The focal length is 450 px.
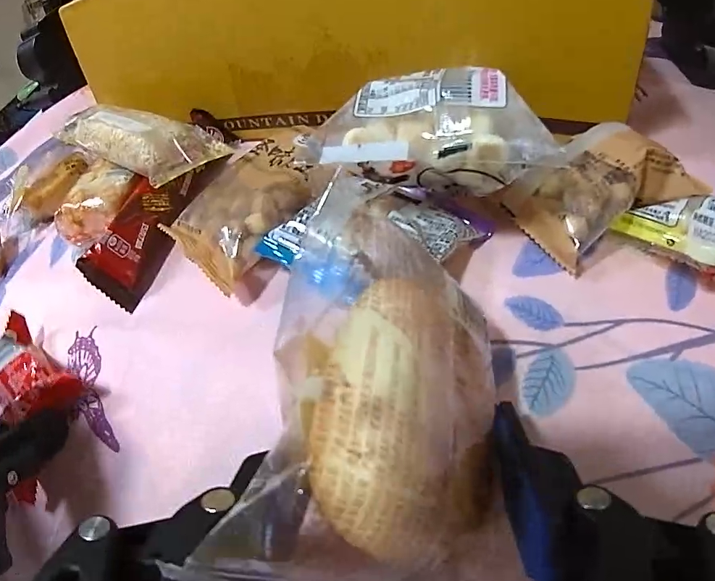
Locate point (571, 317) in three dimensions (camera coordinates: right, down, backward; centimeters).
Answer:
(7.7, 1.0, -14.7)

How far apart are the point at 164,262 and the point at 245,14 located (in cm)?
12.5

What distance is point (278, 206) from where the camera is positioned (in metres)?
0.174

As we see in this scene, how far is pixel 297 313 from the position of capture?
111mm

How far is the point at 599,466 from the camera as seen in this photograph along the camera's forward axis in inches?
4.44

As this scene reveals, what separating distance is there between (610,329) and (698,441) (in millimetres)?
53

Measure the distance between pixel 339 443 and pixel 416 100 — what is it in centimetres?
11.6

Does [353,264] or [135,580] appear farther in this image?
[353,264]

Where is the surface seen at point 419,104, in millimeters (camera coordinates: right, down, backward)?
(20, -64, -142)

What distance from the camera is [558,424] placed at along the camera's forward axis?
0.124 meters

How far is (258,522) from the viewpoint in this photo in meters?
0.074

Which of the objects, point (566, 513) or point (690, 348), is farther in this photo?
point (690, 348)

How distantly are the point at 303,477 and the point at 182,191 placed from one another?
0.564 ft

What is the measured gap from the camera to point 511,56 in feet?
0.571

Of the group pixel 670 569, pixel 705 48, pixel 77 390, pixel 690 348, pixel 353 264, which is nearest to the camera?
pixel 670 569

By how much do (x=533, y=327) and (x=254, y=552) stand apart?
11.8 cm

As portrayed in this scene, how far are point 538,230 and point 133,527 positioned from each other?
0.535 ft

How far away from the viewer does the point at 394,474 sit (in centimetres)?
8.1

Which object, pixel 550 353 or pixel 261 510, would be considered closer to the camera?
pixel 261 510

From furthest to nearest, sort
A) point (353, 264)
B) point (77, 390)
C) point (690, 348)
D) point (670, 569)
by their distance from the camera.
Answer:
1. point (77, 390)
2. point (690, 348)
3. point (353, 264)
4. point (670, 569)

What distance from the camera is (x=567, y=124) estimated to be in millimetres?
196

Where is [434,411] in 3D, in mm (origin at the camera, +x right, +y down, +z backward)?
(16, 26, -91)

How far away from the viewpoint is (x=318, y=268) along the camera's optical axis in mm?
111
